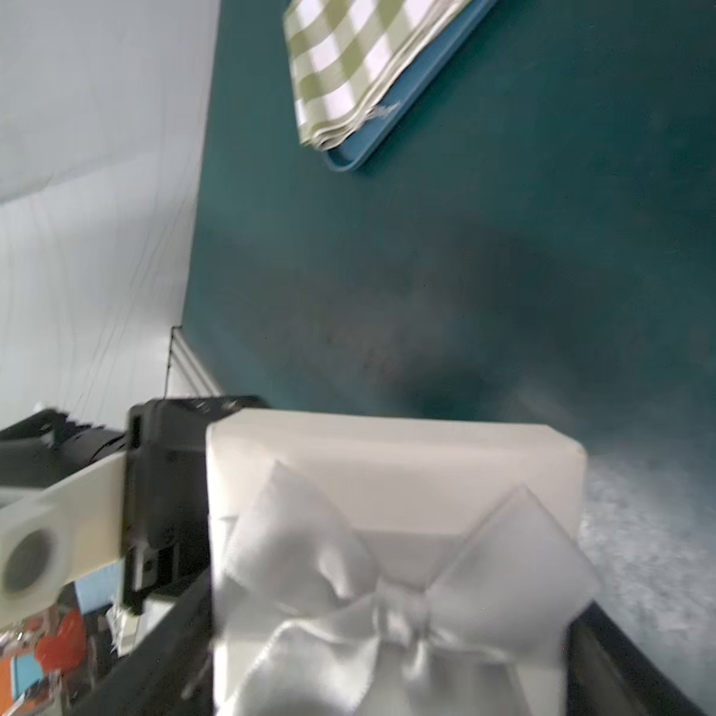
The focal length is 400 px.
The grey bow at (490, 615) closer than 17 mm to the fingertips? Format: JSON
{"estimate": false}
